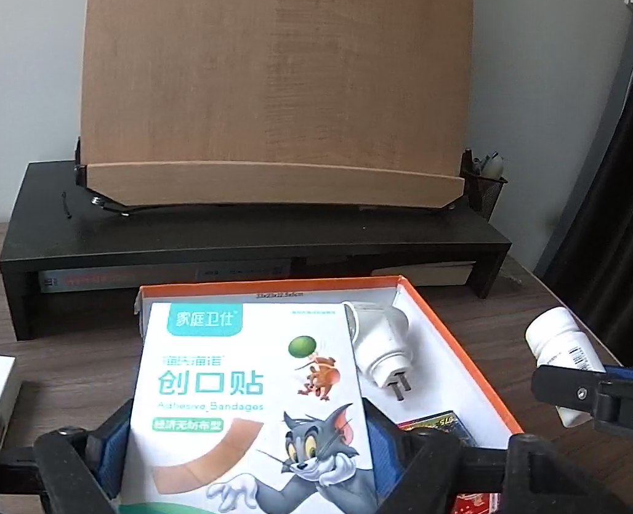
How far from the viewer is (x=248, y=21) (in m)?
0.35

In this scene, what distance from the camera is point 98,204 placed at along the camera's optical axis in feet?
1.08

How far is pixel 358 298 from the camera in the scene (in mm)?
396

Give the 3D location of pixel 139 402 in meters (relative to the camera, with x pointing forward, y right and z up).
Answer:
(0.118, -0.049, -0.041)

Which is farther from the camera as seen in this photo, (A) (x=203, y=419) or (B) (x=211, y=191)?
(B) (x=211, y=191)

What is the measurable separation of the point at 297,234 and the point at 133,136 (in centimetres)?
15.5

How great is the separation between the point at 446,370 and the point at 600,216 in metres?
0.65

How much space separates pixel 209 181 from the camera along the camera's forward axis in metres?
0.36

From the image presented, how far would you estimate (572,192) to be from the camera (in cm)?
85.5

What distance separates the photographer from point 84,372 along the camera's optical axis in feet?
0.96

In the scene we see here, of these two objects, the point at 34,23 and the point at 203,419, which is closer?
the point at 203,419

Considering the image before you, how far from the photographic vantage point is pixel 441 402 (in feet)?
1.13

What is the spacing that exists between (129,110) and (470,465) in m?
0.34

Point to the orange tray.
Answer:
[467,357]

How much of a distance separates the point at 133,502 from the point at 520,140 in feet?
2.55

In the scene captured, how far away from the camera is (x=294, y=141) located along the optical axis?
0.40 metres

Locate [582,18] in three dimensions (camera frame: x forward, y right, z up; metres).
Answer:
(0.620, 0.475, 0.419)

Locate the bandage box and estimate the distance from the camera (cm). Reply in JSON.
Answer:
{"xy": [245, 413], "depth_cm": 12.0}

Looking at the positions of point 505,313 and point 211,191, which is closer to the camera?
point 211,191
